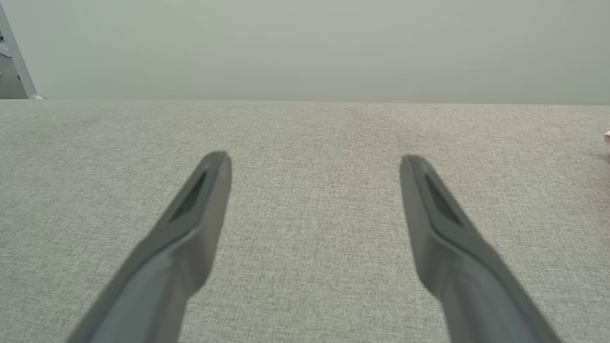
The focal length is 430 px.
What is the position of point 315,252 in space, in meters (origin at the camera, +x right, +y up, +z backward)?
(0.006, -0.049, -0.268)

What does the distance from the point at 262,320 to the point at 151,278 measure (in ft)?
0.556

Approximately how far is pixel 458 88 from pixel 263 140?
33.2 cm

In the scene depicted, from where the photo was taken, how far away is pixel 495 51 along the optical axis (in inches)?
21.66

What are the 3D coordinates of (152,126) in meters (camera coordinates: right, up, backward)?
(-0.150, 0.044, -0.415)

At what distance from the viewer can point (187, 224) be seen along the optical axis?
0.279 feet

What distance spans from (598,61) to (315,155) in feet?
1.450

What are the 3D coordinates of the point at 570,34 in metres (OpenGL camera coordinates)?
(0.340, 0.175, -0.530)

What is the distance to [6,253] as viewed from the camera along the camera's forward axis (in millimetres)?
282

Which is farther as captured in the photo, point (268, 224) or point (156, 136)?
point (156, 136)

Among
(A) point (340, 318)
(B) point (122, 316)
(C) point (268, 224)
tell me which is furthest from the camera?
(C) point (268, 224)

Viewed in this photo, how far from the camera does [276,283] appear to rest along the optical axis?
251 millimetres

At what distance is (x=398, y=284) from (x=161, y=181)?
19.2 centimetres

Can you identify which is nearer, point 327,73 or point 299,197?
point 299,197

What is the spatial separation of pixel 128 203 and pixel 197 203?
0.810 feet

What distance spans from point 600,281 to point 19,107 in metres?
0.564

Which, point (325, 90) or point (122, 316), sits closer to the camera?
point (122, 316)

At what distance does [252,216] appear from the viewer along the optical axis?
29.6 cm

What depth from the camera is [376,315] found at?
0.232 meters

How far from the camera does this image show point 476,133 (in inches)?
14.96

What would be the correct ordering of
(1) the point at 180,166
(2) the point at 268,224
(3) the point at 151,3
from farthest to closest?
(3) the point at 151,3
(1) the point at 180,166
(2) the point at 268,224

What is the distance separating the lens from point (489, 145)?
1.182 feet

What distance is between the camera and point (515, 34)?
535 millimetres
